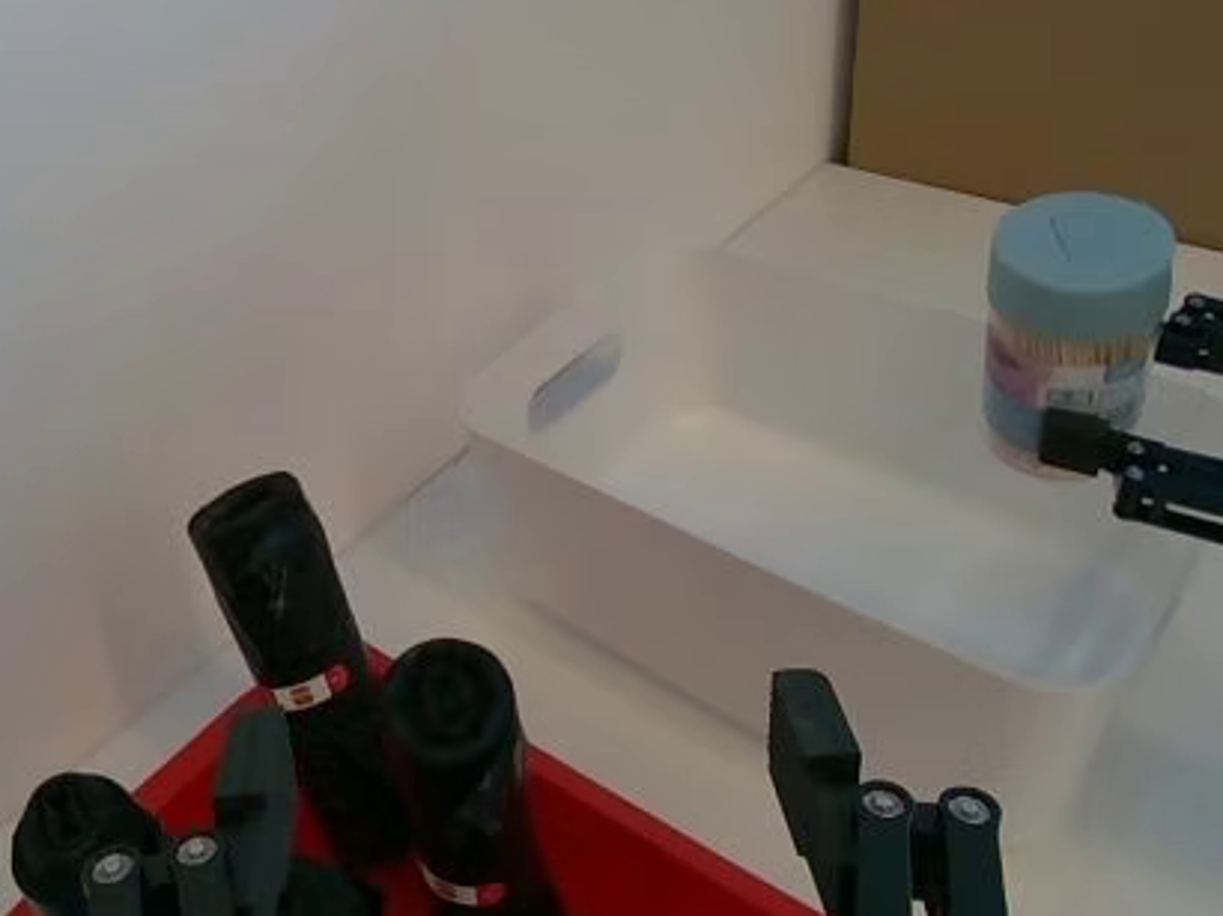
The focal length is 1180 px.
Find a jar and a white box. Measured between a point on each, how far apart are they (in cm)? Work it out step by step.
Jar: at (1078, 261), depth ≈ 33.6 cm
White box: at (753, 478), depth ≈ 64.4 cm
Offset across the image ≈ 10.1 cm
Depth offset = 64.4 - 33.6 = 30.8 cm
Straight-line distance = sqrt(offset across the image^2 + depth offset^2) = sqrt(10.1^2 + 30.8^2) = 32.4 cm
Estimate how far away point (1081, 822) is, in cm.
46.3
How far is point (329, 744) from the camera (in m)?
0.440
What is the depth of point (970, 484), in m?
0.594
